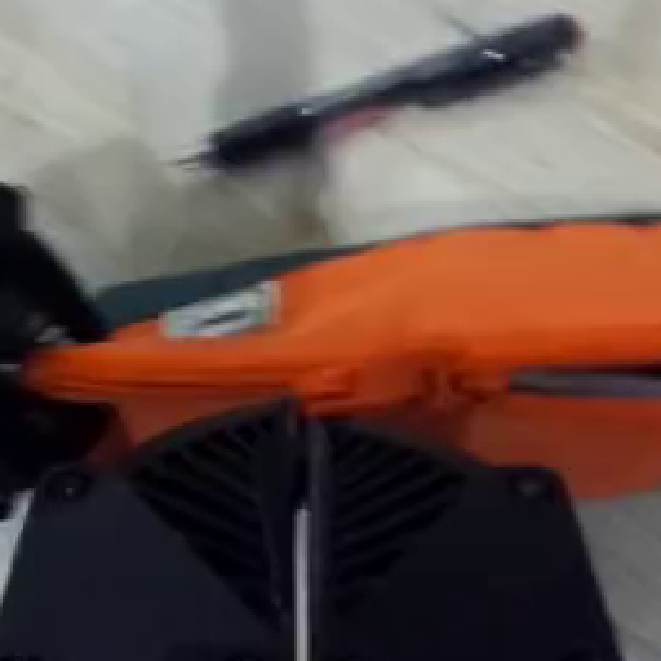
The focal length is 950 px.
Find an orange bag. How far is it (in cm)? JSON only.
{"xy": [566, 344], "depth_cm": 21.7}
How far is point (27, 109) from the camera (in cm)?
34.8
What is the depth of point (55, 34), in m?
0.35
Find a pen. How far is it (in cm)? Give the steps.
Pixel: (502, 58)
Opposite edges: (185, 163), (582, 30)
Size in pixels = √((582 - 185)² + (163 - 30)²) = 419 px
True size ≈ 13.9 cm
Depth = focal length · true size / size in pixels = 950 · 13.9 / 419 = 31.5 cm
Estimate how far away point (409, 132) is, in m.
0.32
